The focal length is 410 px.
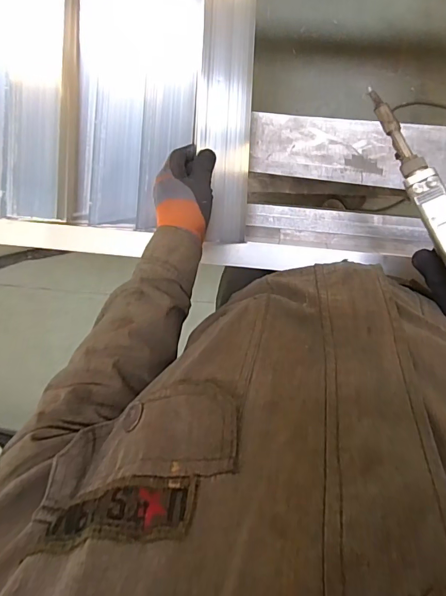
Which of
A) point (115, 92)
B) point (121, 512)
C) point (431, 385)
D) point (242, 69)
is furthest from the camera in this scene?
point (115, 92)

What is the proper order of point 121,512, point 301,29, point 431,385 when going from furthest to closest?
1. point 301,29
2. point 431,385
3. point 121,512

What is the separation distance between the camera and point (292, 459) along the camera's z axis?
0.845 ft

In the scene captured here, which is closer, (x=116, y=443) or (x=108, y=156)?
(x=116, y=443)

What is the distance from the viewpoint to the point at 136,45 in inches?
23.13

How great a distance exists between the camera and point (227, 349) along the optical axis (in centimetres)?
33.9

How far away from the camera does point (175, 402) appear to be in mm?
289

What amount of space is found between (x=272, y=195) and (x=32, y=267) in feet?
3.023

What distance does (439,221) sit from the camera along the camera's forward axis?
36.2 cm

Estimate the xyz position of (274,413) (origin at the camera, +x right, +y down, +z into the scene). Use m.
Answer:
(0.035, 0.064, 0.285)

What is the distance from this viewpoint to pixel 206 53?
1.702 ft

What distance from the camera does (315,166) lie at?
62.1 centimetres

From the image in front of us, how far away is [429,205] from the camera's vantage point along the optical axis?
36.5 cm

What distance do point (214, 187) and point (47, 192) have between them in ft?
0.820

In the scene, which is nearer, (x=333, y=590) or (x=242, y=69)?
(x=333, y=590)

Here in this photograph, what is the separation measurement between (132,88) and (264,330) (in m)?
0.475

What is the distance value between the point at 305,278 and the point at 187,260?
17.4 cm

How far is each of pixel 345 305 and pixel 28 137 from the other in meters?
0.529

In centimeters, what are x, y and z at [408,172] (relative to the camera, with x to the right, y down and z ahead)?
(18.9, -13.0, 37.7)

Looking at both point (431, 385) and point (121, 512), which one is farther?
point (431, 385)

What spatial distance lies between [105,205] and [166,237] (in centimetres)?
20.6

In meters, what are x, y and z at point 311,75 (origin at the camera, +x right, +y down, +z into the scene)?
(0.304, -0.773, 1.241)

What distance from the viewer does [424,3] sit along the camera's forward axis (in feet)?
3.590
